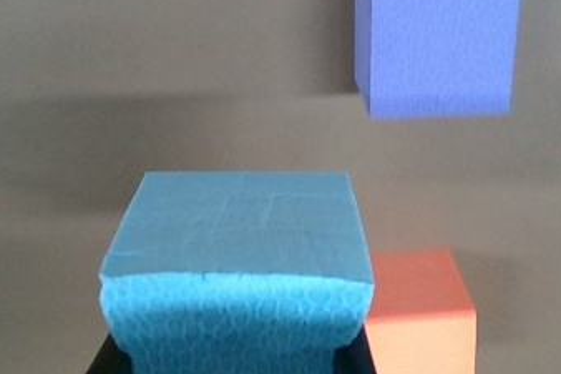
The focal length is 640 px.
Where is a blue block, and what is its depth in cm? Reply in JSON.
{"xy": [238, 276], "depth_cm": 13.2}
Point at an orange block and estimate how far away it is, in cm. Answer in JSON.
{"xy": [422, 311], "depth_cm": 32.4}
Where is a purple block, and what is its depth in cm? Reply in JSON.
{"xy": [434, 19], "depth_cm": 25.7}
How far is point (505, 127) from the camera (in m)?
0.340
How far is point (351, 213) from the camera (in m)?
0.163
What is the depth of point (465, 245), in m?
0.366
